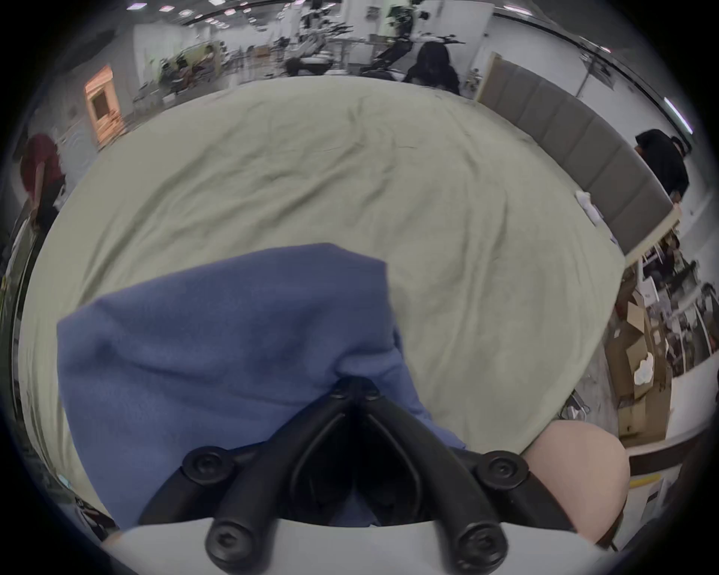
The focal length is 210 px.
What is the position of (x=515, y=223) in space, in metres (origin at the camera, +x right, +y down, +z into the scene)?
(0.200, -0.084, 0.218)

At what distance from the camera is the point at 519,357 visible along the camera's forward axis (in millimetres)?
138

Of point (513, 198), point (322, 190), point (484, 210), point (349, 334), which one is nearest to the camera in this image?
point (349, 334)

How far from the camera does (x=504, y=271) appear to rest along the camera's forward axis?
0.175 metres

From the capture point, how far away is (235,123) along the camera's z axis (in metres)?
0.258

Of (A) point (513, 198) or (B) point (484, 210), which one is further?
(A) point (513, 198)

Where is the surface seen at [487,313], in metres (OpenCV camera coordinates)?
(0.102, 0.020, 0.150)

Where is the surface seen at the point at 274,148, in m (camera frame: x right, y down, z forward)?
(-0.107, -0.176, 0.215)

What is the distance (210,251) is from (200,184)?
0.109 m

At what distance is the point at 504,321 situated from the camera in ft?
0.490

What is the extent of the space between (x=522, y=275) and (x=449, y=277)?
3.86 inches

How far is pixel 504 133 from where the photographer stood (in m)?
0.486

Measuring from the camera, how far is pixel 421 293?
0.149 m

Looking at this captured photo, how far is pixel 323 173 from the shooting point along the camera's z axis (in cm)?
19.7

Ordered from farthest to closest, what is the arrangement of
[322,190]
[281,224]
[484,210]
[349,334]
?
[484,210] → [322,190] → [281,224] → [349,334]

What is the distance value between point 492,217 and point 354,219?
0.167 meters

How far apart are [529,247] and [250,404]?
1.020ft

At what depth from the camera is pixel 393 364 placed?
11.1 centimetres

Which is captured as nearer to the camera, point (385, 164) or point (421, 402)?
point (421, 402)

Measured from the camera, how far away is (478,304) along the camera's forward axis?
152 mm

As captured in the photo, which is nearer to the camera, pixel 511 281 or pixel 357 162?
pixel 511 281

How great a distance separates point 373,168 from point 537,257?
22.4cm

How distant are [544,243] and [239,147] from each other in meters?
0.434
